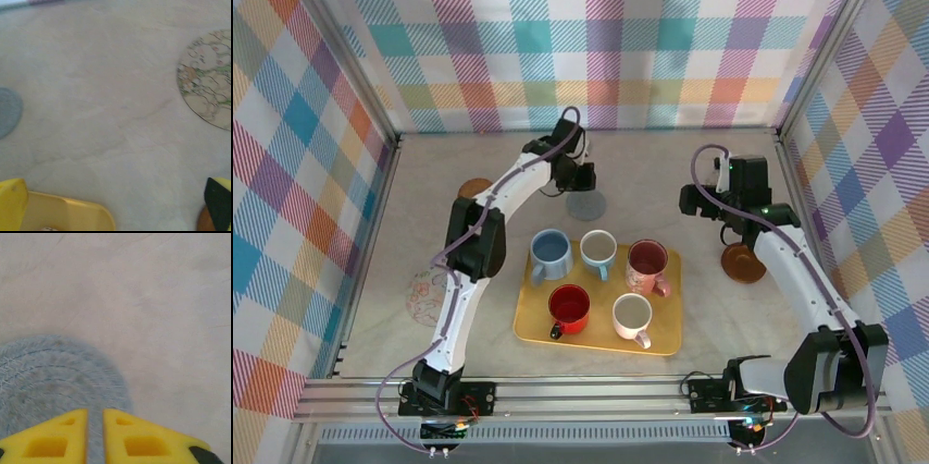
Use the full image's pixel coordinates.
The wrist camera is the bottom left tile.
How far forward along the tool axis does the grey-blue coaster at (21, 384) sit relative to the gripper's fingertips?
roughly 1.5 inches
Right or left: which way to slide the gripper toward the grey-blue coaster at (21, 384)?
left
